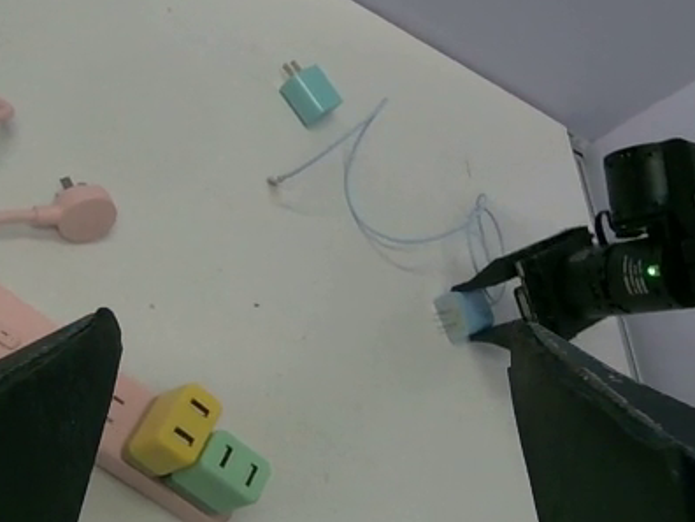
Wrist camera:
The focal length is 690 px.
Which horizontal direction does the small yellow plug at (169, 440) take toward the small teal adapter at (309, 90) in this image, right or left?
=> right
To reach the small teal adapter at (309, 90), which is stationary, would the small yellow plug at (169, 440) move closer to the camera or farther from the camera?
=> farther
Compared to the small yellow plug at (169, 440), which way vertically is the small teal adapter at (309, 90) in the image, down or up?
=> up
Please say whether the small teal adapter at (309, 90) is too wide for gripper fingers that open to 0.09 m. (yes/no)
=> no
